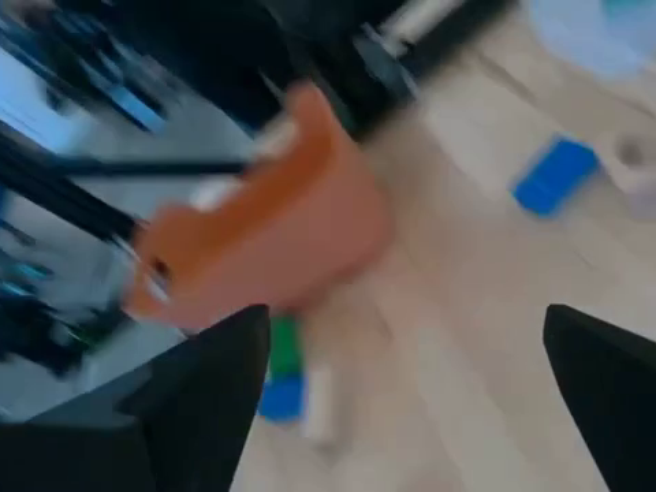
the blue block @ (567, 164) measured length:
6.7 cm
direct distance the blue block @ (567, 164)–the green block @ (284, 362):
30.2 cm
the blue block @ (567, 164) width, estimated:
3.9 cm
